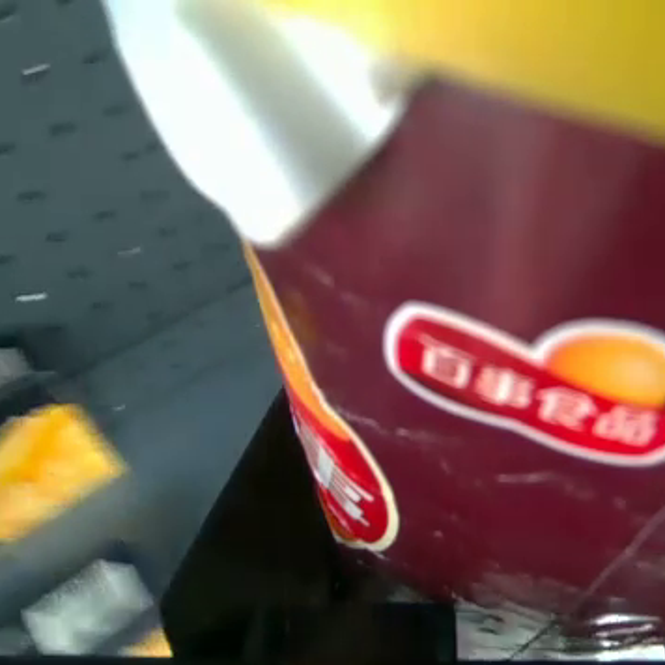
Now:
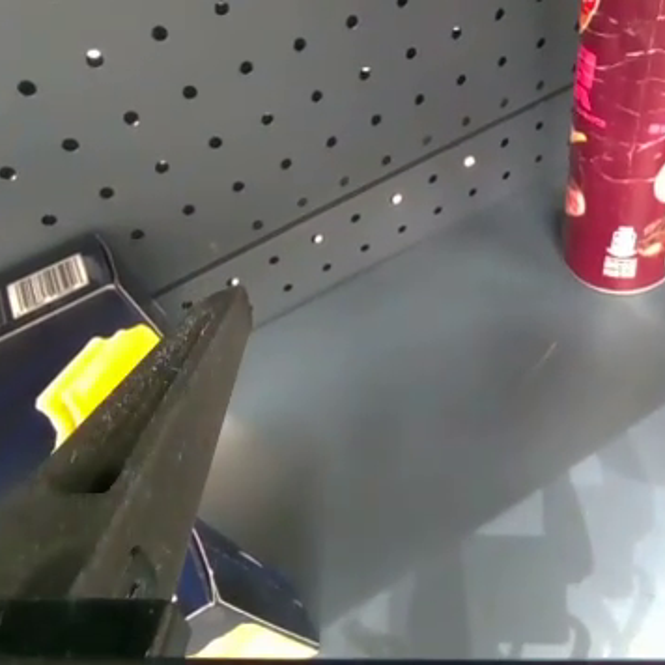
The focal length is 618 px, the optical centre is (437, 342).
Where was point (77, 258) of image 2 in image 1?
[2, 353]
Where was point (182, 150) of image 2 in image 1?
[95, 260]
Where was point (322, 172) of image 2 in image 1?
[209, 270]
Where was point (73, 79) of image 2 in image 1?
[11, 211]
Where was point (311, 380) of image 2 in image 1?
[205, 443]
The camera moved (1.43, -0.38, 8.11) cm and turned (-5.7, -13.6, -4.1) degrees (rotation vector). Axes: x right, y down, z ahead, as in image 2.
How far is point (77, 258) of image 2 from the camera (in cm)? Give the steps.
Match in image 1: (2, 353)
Lens distortion: small
Corrected for the turn = (2, 353) rotated by (5.7, 13.6, 4.1) degrees = (194, 271)
Parallax in x = 194 − 77 = 117 px
Pixels from centre = 194 − 437 = -243 px
Depth = (focal length × move right − pixels from centre × move ahead) ÷ parallax = (618 × 1.43 − (-243) × 8.11) ÷ 117 = (883.74 − (-1970.73)) ÷ 117 = 2854.47 ÷ 117 = 24.4 cm
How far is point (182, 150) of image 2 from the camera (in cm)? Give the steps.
Match in image 1: (95, 260)
Lens distortion: small
Corrected for the turn = (95, 260) rotated by (5.7, 13.6, 4.1) degrees = (271, 189)
Parallax in x = 271 − 182 = 89 px
Pixels from centre = 271 − 437 = -166 px
Depth = (focal length × move right − pixels from centre × move ahead) ÷ parallax = (618 × 1.43 − (-166) × 8.11) ÷ 89 = (883.74 − (-1346.26)) ÷ 89 = 2230 ÷ 89 = 25.1 cm
